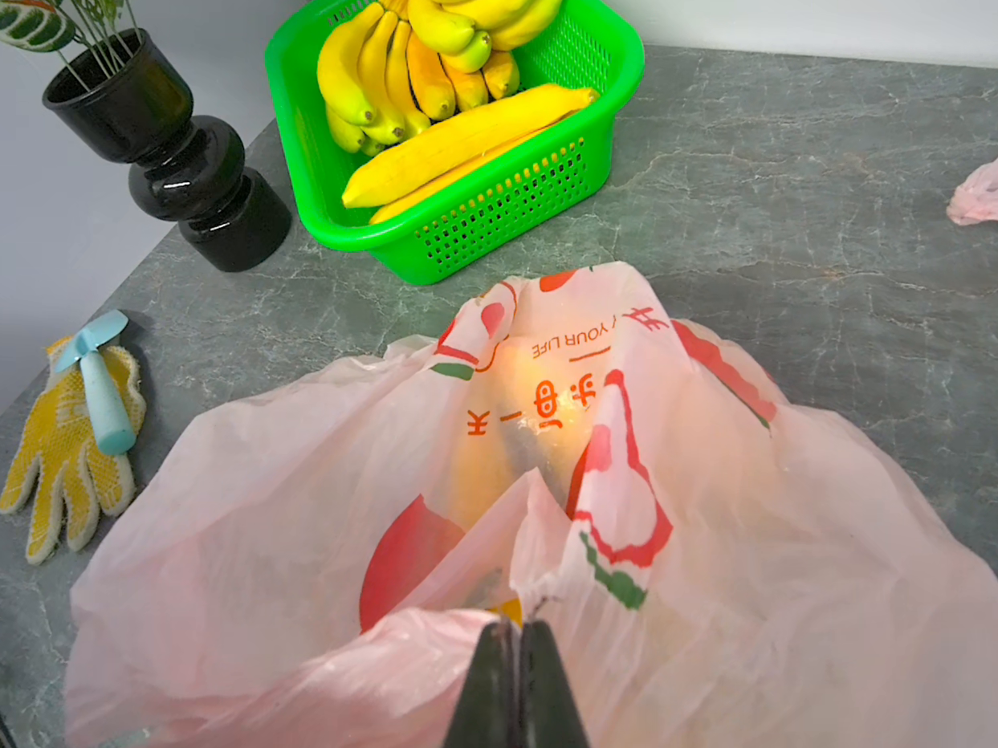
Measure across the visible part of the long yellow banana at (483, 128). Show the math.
Physical span ≈ 18.2 cm
Edge pixels: (342, 198), (565, 88)
Span in the image = sqrt((565 - 342)^2 + (198 - 88)^2) = 249 px
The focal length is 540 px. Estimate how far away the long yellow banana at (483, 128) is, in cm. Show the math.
Distance from the camera = focal length * physical span / span in the image = 540 * 18.2 / 249 = 39.5 cm
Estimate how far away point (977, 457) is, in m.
0.276
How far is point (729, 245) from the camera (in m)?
0.382
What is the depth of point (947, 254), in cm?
33.3
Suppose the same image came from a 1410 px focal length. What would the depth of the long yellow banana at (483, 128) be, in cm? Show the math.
Distance from the camera = focal length * physical span / span in the image = 1410 * 18.2 / 249 = 103.1 cm
